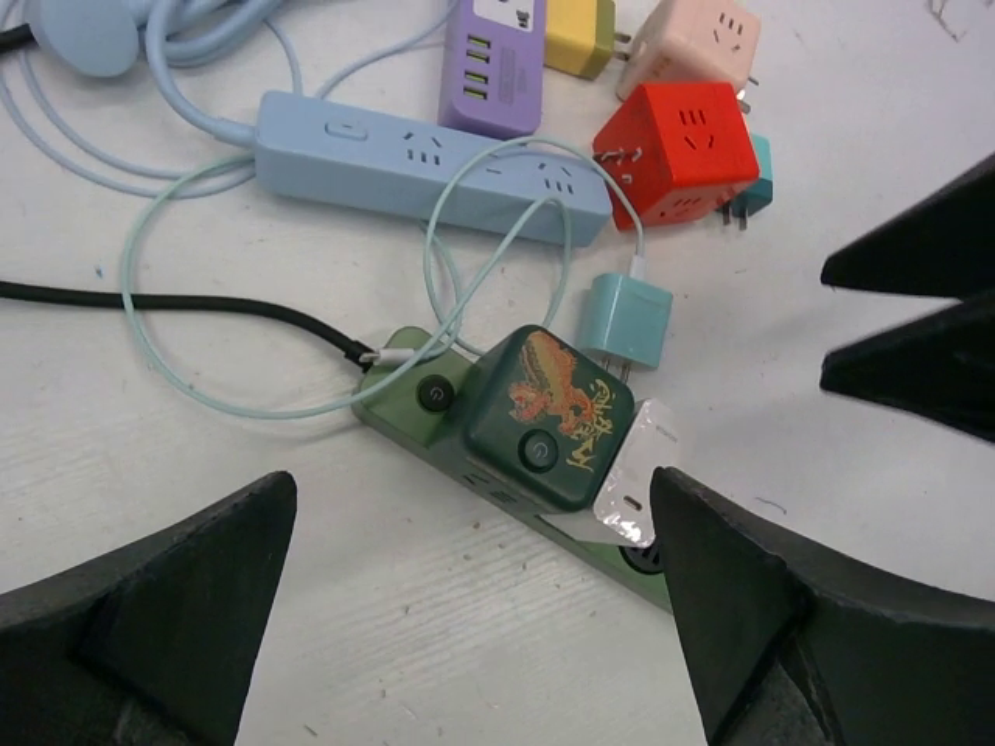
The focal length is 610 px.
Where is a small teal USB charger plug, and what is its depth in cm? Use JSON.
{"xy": [627, 311], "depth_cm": 31.2}
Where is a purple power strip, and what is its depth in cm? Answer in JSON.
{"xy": [495, 38], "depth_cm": 31.6}
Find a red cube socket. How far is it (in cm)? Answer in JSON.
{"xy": [675, 146], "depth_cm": 30.5}
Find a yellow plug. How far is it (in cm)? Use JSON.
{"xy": [582, 38], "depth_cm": 34.0}
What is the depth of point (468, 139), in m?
0.300
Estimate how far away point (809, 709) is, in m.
0.074
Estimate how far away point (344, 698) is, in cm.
26.1
